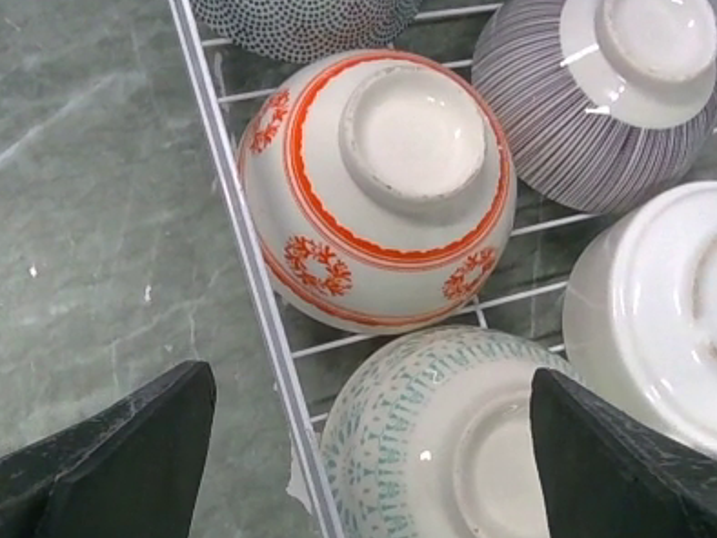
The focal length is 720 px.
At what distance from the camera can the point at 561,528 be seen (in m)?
0.125

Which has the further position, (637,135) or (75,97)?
(75,97)

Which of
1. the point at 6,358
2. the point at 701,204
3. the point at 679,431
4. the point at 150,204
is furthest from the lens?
the point at 150,204

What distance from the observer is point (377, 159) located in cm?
23.2

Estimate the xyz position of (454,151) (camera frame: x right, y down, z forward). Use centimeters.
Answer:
(3.2, -3.9, 23.6)

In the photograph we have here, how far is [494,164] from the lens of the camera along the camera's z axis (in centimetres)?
25.5

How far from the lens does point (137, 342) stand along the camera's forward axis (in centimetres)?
30.0

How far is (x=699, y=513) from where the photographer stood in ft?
0.247

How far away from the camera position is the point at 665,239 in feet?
0.849

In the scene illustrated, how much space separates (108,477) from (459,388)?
0.146 meters

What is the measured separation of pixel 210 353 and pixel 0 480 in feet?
0.720

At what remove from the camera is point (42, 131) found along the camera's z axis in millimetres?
315

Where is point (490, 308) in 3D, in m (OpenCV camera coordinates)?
(0.063, 0.019, 0.337)

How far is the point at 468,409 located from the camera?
22.0 centimetres

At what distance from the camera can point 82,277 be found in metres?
0.303

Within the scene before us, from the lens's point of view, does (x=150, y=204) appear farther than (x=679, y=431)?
Yes

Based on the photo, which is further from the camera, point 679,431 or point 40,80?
point 40,80

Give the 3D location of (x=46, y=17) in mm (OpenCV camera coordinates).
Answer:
(-141, -114, 329)

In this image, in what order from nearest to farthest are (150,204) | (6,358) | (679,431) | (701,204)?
(679,431)
(701,204)
(6,358)
(150,204)

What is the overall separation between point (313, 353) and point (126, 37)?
0.558 ft

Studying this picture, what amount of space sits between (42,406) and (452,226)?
0.587 ft

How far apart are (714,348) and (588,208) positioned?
3.28 inches

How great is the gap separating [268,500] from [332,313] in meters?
0.092
